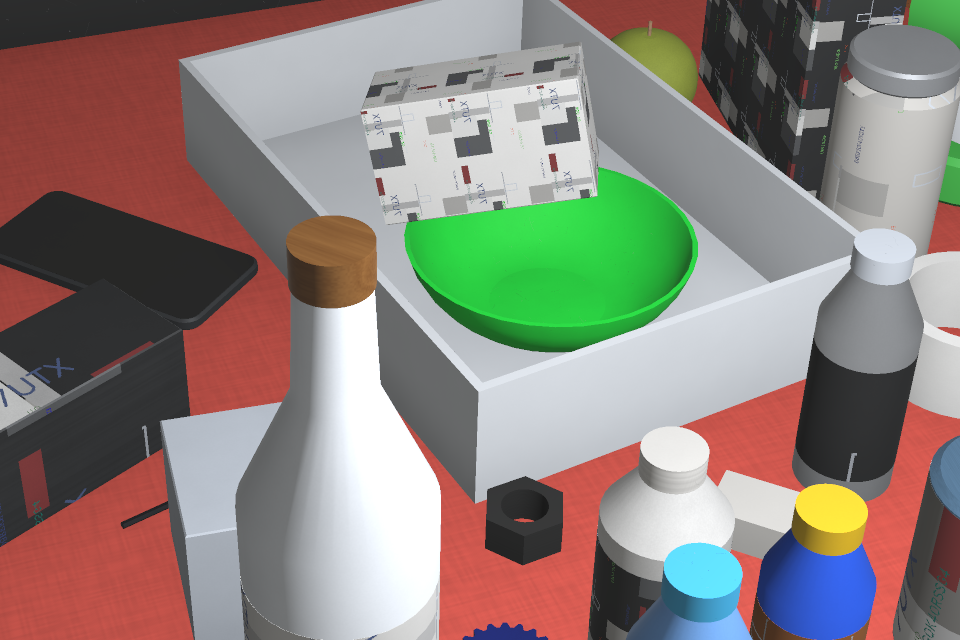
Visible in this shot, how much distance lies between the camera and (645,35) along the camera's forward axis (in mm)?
1219

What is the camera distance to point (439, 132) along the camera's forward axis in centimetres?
101.9

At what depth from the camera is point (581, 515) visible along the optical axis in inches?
36.92

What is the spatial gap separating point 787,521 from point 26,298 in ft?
1.536

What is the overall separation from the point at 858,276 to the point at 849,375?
5.2 centimetres

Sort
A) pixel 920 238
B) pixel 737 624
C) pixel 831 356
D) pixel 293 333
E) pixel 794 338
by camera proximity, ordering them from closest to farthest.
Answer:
pixel 293 333
pixel 737 624
pixel 831 356
pixel 794 338
pixel 920 238

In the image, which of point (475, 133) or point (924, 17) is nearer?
point (475, 133)

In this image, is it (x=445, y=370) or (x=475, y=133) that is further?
(x=475, y=133)

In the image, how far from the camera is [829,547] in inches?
29.45

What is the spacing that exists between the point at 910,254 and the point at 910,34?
0.225 m

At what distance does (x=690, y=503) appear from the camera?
0.788m

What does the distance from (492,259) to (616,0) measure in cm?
38.0

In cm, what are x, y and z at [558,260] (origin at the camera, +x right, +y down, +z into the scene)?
(4.8, -3.6, 110.7)

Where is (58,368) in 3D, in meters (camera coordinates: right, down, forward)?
(-0.212, 0.024, 0.911)

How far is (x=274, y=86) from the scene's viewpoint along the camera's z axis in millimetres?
1199

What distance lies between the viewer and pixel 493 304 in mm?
1070

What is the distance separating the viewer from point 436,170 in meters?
1.030

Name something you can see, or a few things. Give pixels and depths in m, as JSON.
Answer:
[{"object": "bowl", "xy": [558, 266], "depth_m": 1.103}]
